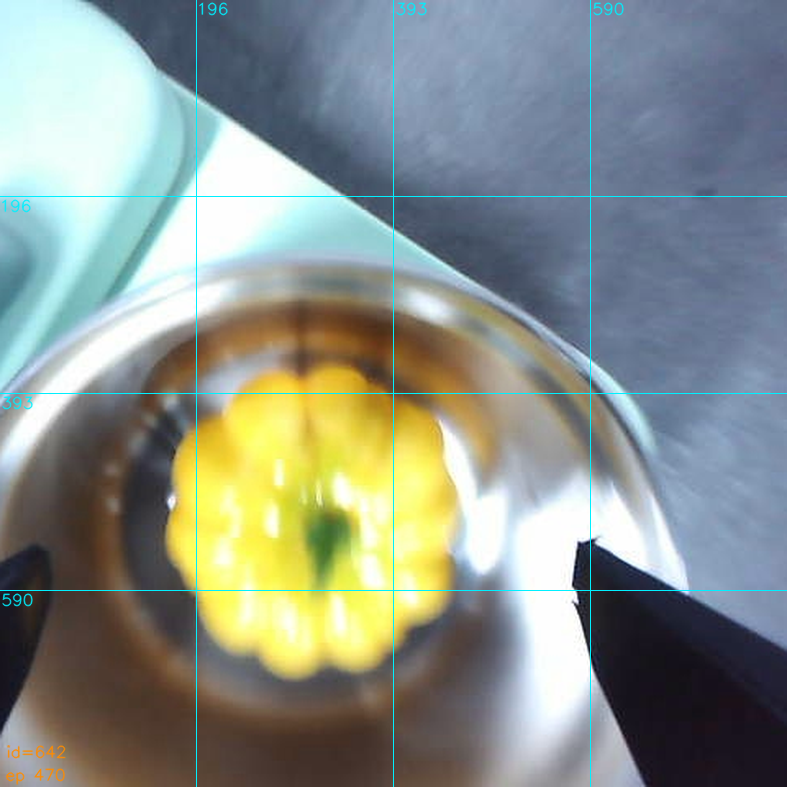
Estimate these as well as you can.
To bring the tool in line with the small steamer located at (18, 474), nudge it left.
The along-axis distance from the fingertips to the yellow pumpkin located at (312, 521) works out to 2 in.
